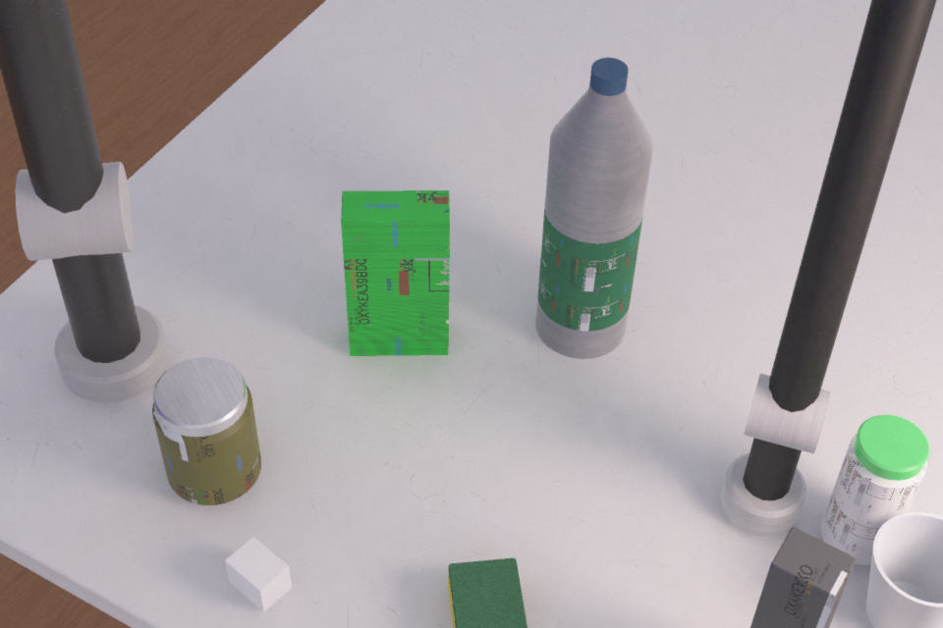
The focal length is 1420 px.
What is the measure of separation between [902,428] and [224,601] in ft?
1.857

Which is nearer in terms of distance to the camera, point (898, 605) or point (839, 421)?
point (898, 605)

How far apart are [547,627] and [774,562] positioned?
24.5cm

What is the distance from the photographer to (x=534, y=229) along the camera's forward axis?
1472 mm

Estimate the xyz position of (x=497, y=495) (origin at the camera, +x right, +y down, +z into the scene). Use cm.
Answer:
(2.3, 15.9, 124.6)

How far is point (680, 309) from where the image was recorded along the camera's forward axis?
1399 mm

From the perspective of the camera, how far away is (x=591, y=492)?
1.250 meters

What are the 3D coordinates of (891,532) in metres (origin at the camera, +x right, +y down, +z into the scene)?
(0.338, 0.176, 1.145)

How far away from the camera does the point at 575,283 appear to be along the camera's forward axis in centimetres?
128.0

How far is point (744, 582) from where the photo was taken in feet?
3.909

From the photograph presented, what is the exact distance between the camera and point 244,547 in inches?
45.92

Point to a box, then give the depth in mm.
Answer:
(397, 271), 1266 mm

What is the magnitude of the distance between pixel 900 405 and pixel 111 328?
725 millimetres

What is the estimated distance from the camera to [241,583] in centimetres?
116.2

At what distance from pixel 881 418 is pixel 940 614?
0.158m

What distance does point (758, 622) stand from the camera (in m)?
1.035

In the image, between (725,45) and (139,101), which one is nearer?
(725,45)

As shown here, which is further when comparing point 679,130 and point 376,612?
point 679,130
